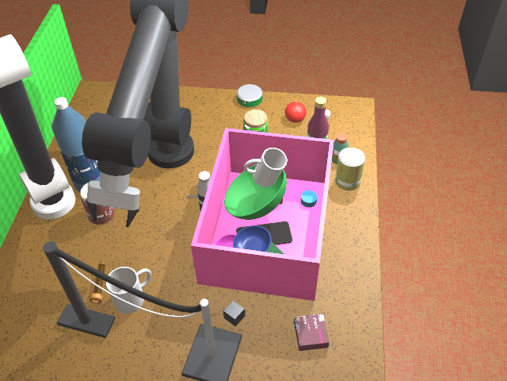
The vector from the can at (249, 95) to the mug at (129, 279) has a length of 76 cm.
As the crow flies, pixel (114, 167) to the bottle at (71, 144) is 29 cm.
Seen from the camera, the bottle at (71, 144) lies at a depth of 152 cm.
The distance from the camera to the can at (249, 95) comes out to 188 cm.
The distance from the camera to pixel (15, 163) is 159 cm.
The distance from pixel (93, 311) to pixel (419, 123) is 202 cm.
